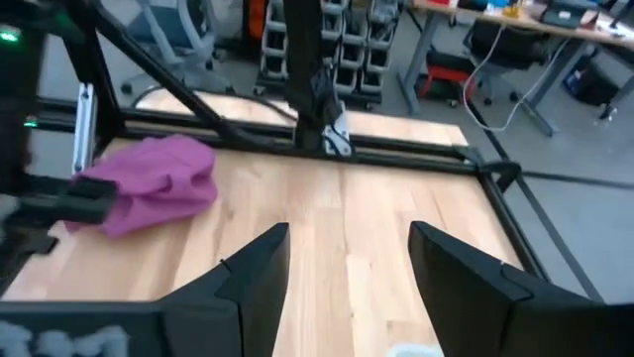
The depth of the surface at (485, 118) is 2.60m.
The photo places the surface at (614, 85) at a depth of 2.95m.
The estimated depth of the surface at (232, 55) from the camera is 2.59m.
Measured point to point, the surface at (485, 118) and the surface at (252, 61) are 1.95m apart.
